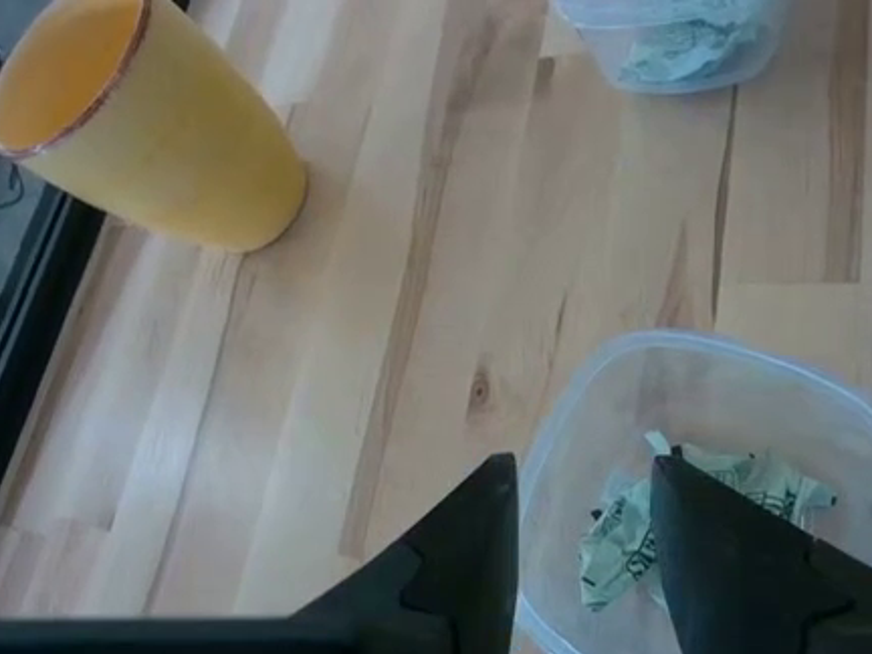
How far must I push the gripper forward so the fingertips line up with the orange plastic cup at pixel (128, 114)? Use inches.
6.0 in more.
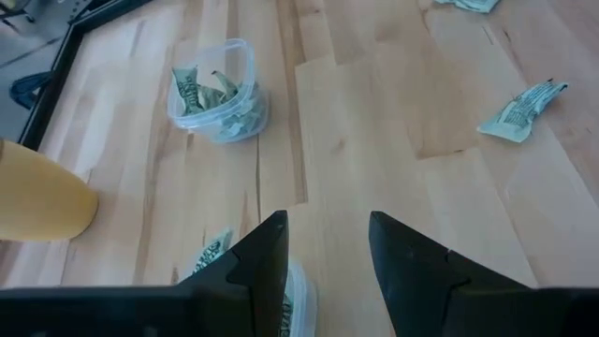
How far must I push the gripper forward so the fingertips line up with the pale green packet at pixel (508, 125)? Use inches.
4.3 in more.
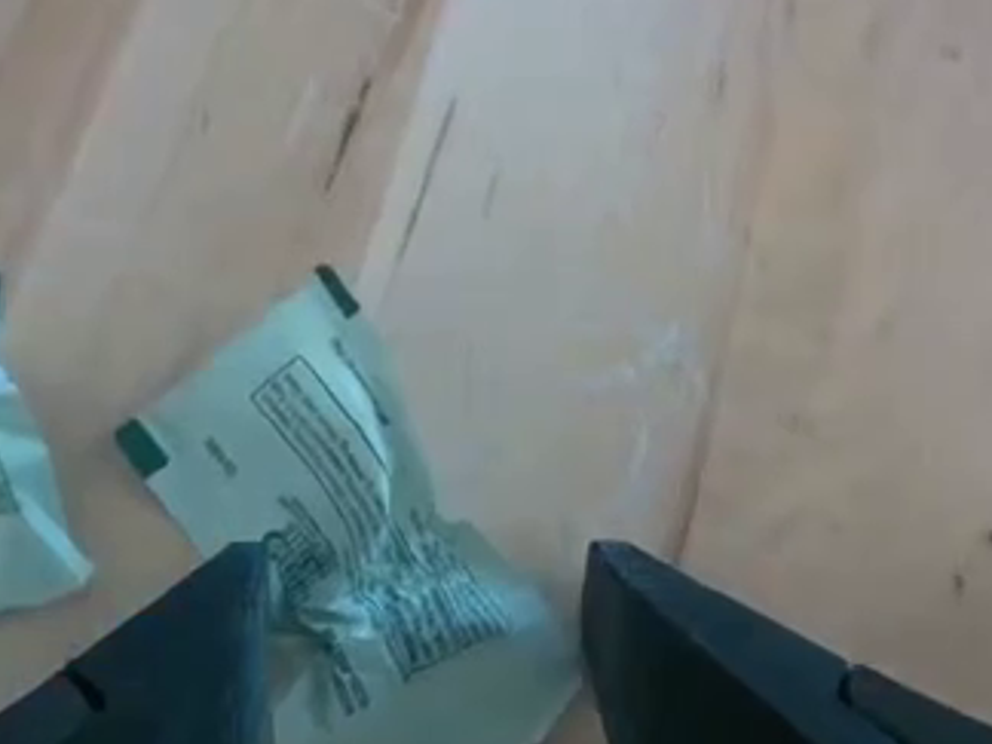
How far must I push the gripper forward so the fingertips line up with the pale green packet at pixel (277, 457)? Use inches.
0.5 in more.
